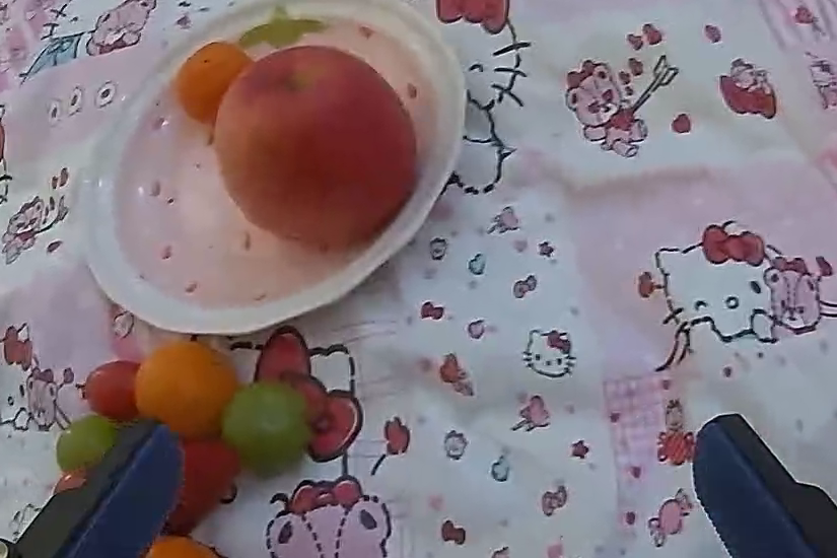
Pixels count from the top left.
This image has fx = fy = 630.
Prompt: Which item is narrower across in real life, the white plate near [166, 240] or the big red apple?
Response: The big red apple.

Prompt: The white plate near [166, 240] stays put; if you carried the big red apple there, would you move it right or left across the image?
Response: Left.

Prompt: In the image, should the white plate near [166, 240] move up or down to reach the big red apple?
Response: Up.

